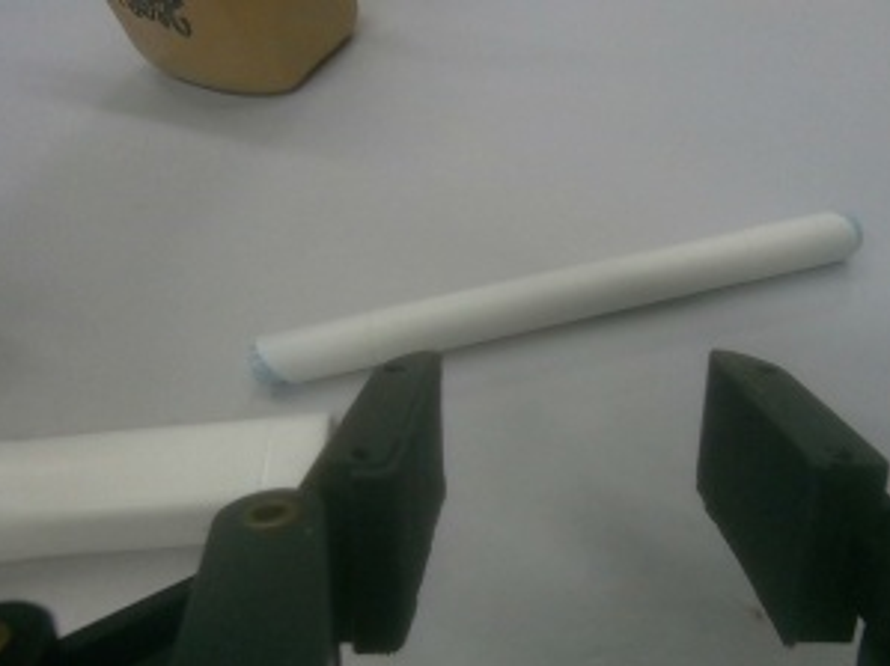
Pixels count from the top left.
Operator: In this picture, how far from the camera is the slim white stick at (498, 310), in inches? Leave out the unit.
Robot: 5.9
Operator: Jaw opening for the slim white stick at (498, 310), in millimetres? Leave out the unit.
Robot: 13
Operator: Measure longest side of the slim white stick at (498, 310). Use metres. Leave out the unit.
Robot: 0.143
